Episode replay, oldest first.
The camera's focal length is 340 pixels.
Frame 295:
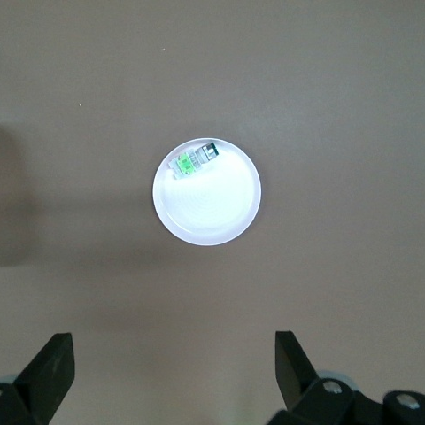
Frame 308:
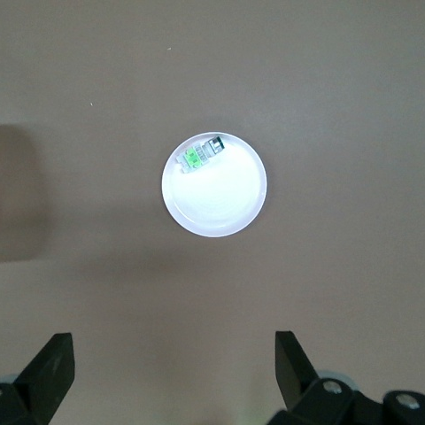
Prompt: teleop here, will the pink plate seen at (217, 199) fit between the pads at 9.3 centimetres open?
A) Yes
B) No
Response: B)

